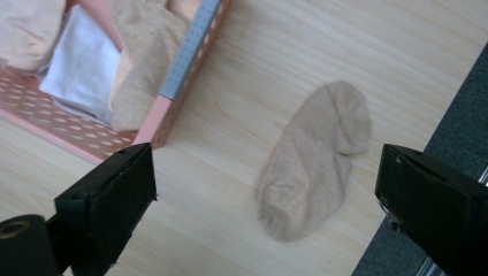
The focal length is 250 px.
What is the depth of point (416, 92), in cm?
24.7
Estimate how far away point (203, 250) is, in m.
0.268
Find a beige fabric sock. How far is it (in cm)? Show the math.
Position in the image: (313, 160)
Edge pixels: (275, 239), (353, 85)
Apparent size = √((353 - 275)² + (239 - 85)²) = 173 px
Physical size ≈ 17.7 cm
Distance = focal length × physical size / apparent size = 250 × 17.7 / 173 = 25.6 cm
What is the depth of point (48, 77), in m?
0.221
